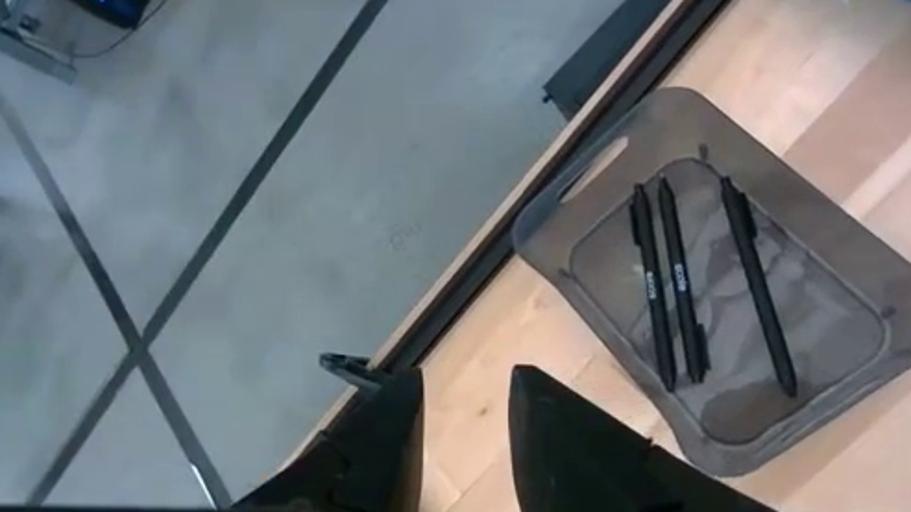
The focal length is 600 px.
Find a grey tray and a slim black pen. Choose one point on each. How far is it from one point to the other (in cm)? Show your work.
Grey tray: pixel (862, 305), depth ≈ 35.1 cm
Slim black pen: pixel (734, 202), depth ≈ 39.4 cm
Gap in the image plane ≈ 8.6 cm
Depth gap = 39.4 − 35.1 = 4.3 cm
Total distance = √(gap in the image plane² + depth gap²) = √(8.6² + 4.3²) = 9.6 cm
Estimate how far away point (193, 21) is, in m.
2.250
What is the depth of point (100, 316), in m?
2.208
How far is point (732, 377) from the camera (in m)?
0.378
